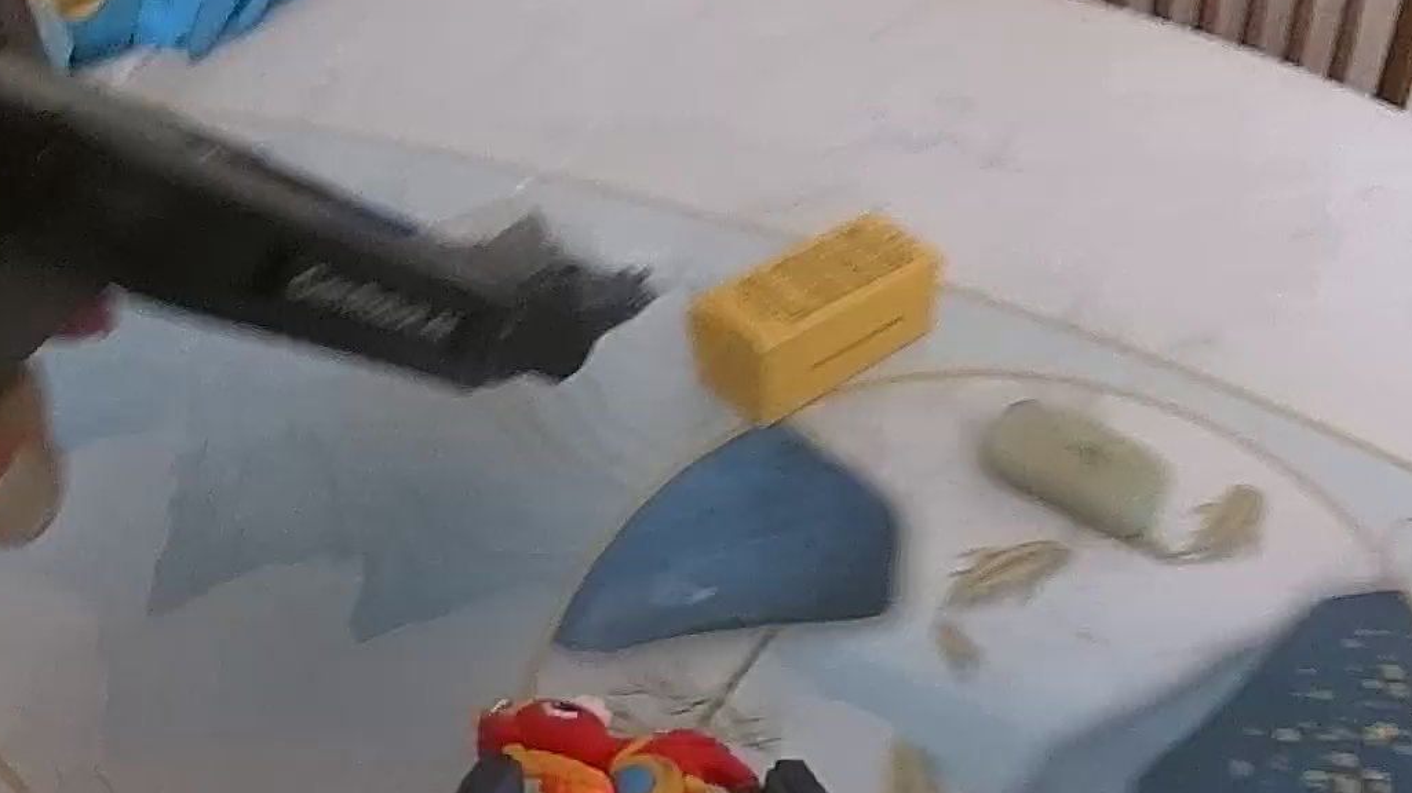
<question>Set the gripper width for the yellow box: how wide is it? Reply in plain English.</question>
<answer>Probably around 42 millimeters.</answer>
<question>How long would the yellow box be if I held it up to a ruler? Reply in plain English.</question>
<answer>It measures roughly 81 millimeters.</answer>
